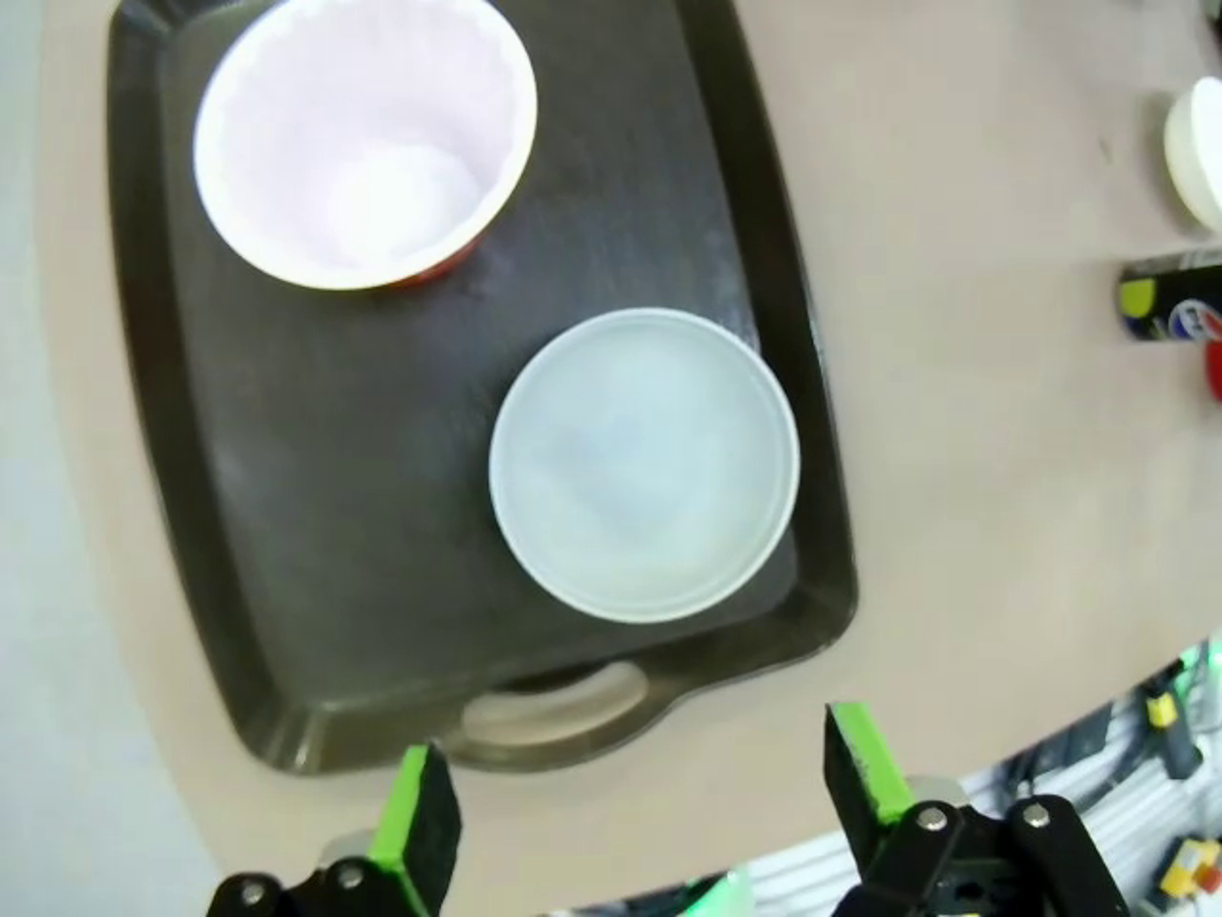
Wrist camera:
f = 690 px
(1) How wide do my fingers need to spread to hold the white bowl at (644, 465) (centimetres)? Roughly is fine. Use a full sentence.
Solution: To grasp the white bowl at (644, 465), the gripper must open about 11 cm.
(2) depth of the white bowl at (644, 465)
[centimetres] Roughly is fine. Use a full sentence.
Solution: Along the camera's viewing axis, the white bowl at (644, 465) is 28 cm out.
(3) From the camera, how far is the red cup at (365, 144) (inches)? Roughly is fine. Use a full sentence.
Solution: The camera sees the red cup at (365, 144) at a depth of 9 in.
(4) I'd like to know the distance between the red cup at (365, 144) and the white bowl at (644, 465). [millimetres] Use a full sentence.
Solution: The vector from the red cup at (365, 144) to the white bowl at (644, 465) has a length of 171 mm.
